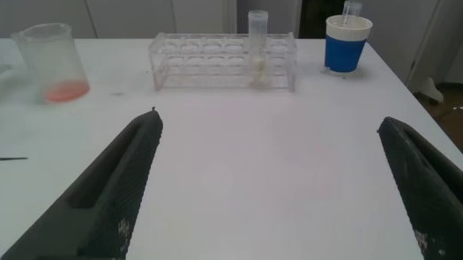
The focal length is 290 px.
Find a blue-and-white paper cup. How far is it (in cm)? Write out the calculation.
Position in the image: (347, 34)
Edge pixels: (347, 72), (349, 16)
Size in pixels = sqrt((349 - 347)**2 + (72 - 16)**2) = 56 px
Actual size ~ 9.7 cm
Depth = focal length * actual size / size in pixels = 290 * 9.7 / 56 = 50.2 cm
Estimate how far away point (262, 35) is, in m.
0.46
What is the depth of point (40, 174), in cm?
33.7
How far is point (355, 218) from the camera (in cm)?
28.9
